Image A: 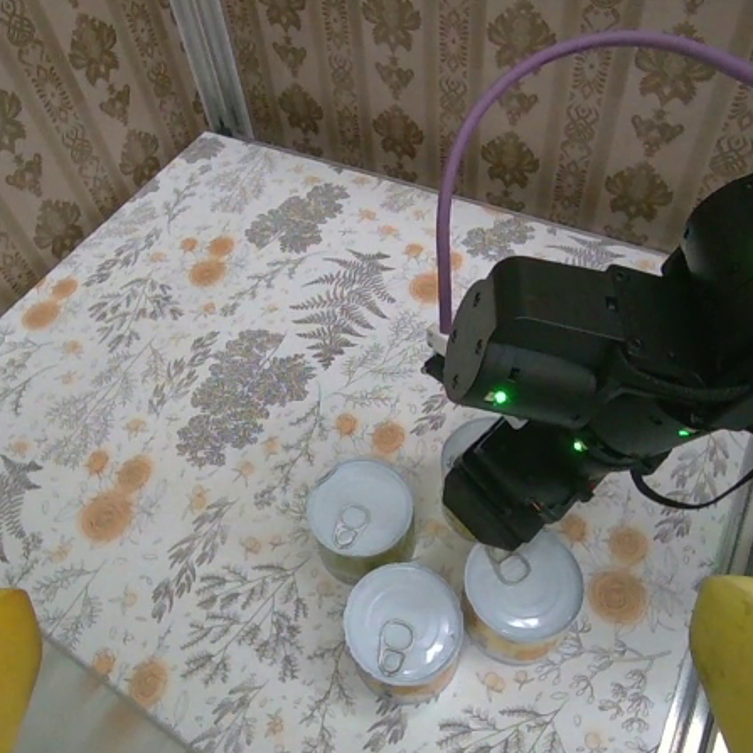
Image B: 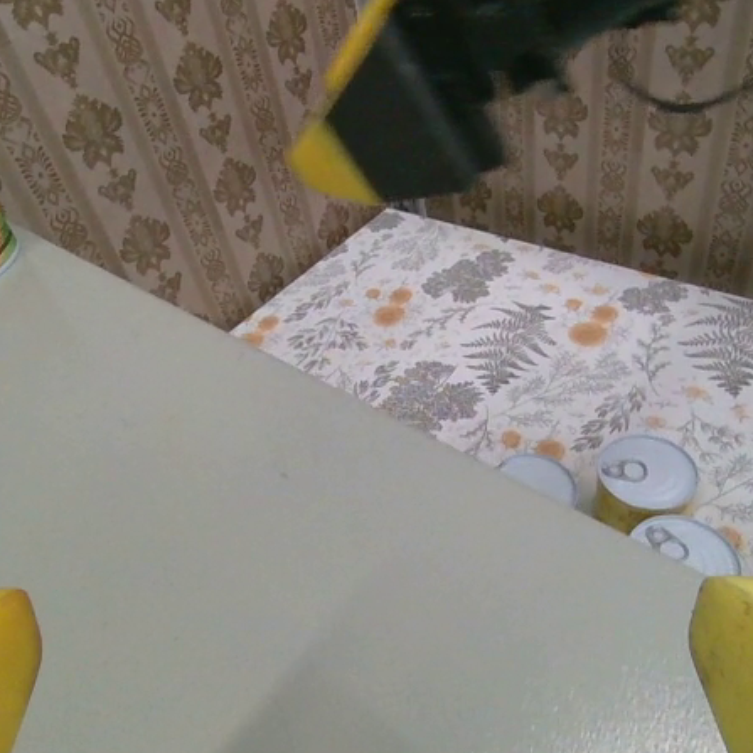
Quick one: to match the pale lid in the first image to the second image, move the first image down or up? up
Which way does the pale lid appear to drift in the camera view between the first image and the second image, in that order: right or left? right
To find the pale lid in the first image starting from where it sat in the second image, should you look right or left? left
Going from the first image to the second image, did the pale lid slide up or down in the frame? up
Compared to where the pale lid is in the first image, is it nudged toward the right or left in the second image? right
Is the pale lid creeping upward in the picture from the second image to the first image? no
